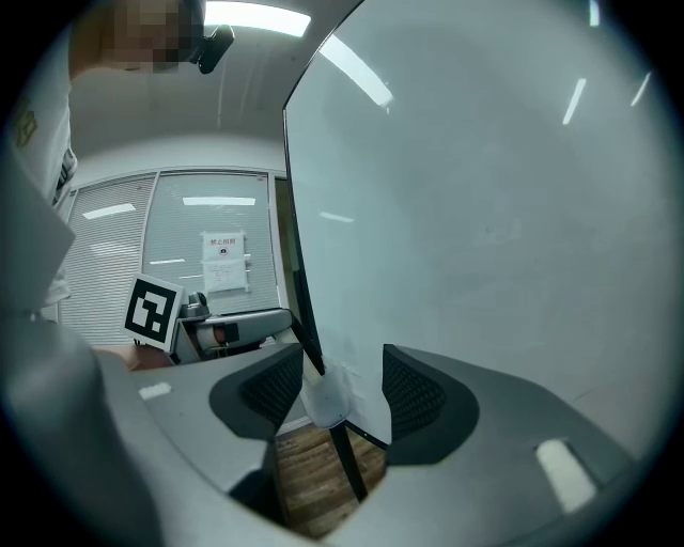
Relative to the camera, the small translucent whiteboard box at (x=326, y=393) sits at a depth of 0.196 meters.
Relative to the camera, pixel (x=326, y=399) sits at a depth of 0.194 meters.
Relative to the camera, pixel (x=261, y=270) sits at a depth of 1.197 meters.
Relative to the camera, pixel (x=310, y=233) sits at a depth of 0.279 meters.
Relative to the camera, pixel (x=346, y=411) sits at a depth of 0.207 meters.
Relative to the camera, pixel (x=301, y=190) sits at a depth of 0.294 meters.
